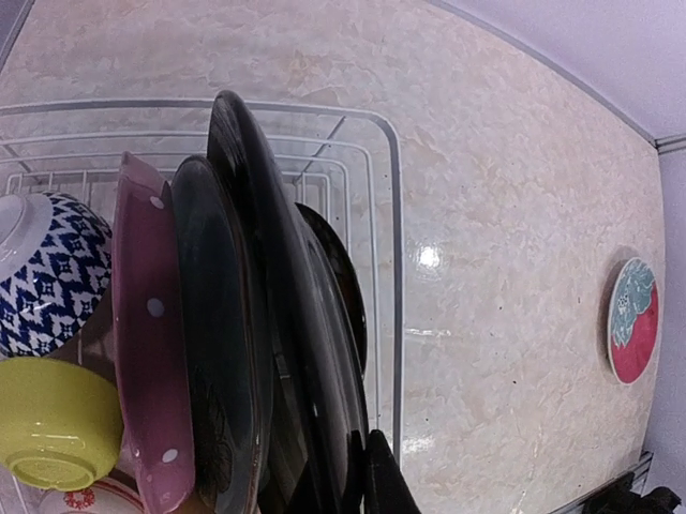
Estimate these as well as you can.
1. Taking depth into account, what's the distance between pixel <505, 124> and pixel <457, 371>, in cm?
30.4 centimeters
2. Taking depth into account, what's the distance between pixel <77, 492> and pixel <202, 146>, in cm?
30.3 centimeters
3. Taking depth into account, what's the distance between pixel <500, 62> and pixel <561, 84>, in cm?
14.4 centimeters
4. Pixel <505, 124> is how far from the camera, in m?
0.428 meters
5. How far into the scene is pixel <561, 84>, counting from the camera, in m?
0.489 meters
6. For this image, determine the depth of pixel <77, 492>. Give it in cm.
19.9 centimeters
